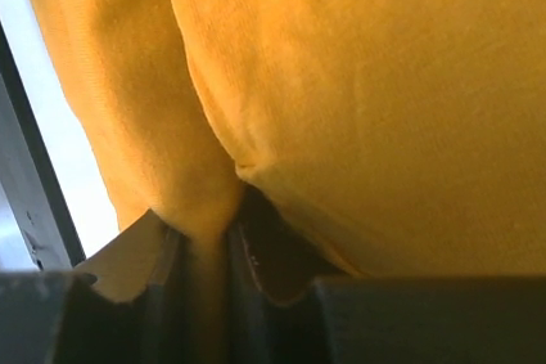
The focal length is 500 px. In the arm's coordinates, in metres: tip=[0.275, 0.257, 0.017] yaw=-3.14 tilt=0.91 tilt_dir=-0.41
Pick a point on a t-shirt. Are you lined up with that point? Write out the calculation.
T-shirt: at (376, 2)
Spot straight below the gripper: (216, 177)
Gap right in the picture ≈ 0.050 m
Gap up in the picture ≈ 0.069 m
Picture right, in the arm's axes = (cos(yaw), sin(yaw)) = (cos(-3.14), sin(-3.14)) = (-1.000, -0.002)
Picture up, in the arm's axes = (-sin(yaw), cos(yaw)) = (0.002, -1.000)
Move = gap right · picture right + gap up · picture up = 0.050 · (-1.000, -0.002) + 0.069 · (0.002, -1.000) = (-0.050, -0.069) m
Goal = tip + move = (0.275, 0.257) + (-0.050, -0.069) = (0.225, 0.188) m
Distance to move = √((-0.050)² + (-0.069)²) = 0.085 m
Lined up (within 0.02 m)? 0.085 ≥ 0.02, so no
